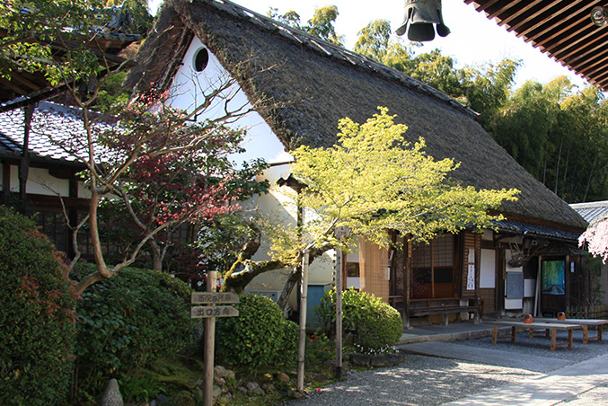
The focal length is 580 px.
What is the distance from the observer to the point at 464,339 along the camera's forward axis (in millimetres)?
11646

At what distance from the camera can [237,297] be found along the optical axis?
5.74 m

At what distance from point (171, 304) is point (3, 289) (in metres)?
2.39

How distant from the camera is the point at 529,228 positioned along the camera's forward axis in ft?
45.6

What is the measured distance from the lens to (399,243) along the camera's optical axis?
11253 millimetres

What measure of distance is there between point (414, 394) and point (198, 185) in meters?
4.93

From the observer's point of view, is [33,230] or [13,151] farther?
[13,151]

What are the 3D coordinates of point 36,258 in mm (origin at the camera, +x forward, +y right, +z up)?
(3833, -1717, -358)

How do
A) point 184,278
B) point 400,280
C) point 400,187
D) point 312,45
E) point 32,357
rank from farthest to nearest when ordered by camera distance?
point 312,45, point 400,280, point 184,278, point 400,187, point 32,357

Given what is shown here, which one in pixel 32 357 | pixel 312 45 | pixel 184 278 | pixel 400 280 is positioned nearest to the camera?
pixel 32 357

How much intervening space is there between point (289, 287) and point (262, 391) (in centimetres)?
215

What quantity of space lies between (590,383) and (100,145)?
778 cm

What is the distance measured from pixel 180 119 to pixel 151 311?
1833 mm

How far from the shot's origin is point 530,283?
16507 mm

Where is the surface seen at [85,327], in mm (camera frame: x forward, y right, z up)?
(4942, -1821, -1043)

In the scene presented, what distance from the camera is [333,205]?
7.72m

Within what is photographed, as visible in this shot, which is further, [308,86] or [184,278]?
[308,86]

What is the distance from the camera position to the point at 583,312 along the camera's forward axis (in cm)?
1655

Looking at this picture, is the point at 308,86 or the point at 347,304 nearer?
the point at 347,304

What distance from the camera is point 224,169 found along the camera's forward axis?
33.2ft

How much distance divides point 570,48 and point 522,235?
984 cm

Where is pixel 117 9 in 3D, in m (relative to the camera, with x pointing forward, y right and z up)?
(6.58, -2.05, 2.13)

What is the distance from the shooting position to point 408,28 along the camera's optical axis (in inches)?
160
